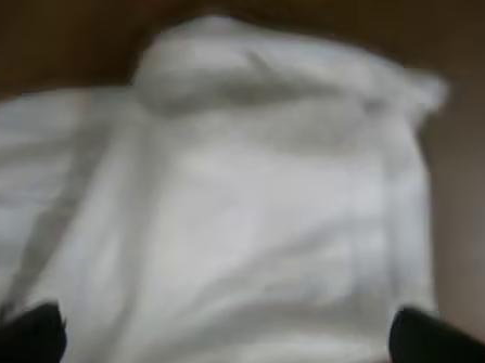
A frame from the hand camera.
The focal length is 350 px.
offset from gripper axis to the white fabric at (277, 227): Right 3.3 centimetres; down 5.0 centimetres.
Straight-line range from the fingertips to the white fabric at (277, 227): 15.1 centimetres.
